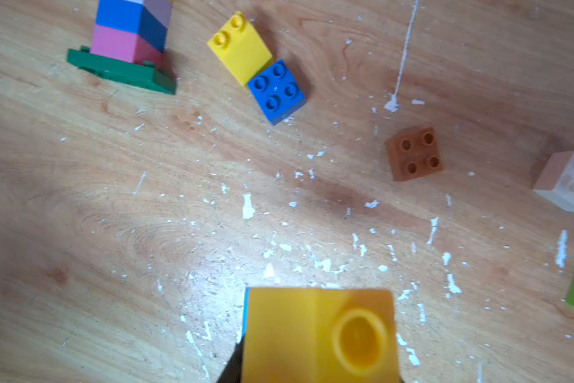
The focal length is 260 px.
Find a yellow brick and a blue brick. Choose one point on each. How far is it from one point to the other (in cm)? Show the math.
Yellow brick: pixel (236, 44), depth ≈ 18.6 cm
Blue brick: pixel (275, 89), depth ≈ 19.4 cm
Difference across the image ≈ 3.8 cm
Depth difference = 19.4 - 18.6 = 0.8 cm
Total distance = √(difference across the image² + depth difference²) = √(3.8² + 0.8²) = 3.9 cm
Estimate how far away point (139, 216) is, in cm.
22.1
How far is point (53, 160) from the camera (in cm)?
22.2
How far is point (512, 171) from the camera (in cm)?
21.0
